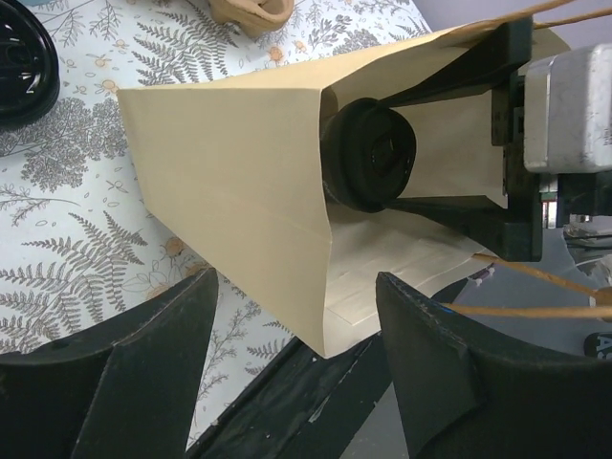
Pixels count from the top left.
Prompt: To make space for a caption beside the brown pulp cup carrier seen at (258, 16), away from the black lid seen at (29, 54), should the image be padded on the left or right edge?
1. left
2. right
Response: 2

Prompt: Is it true or false that the brown pulp cup carrier lies on the side of the black lid opposite the left?
1. true
2. false
Response: 1

Prompt: If they were exactly equal in size, which would fill less of the frame: the black lid or the brown pulp cup carrier?
1. the black lid
2. the brown pulp cup carrier
Response: 2

Prompt: If the arm drove the camera straight at either of the black lid or the brown pulp cup carrier at the same speed, which would leave more time to stop before impact?
1. the black lid
2. the brown pulp cup carrier
Response: 2

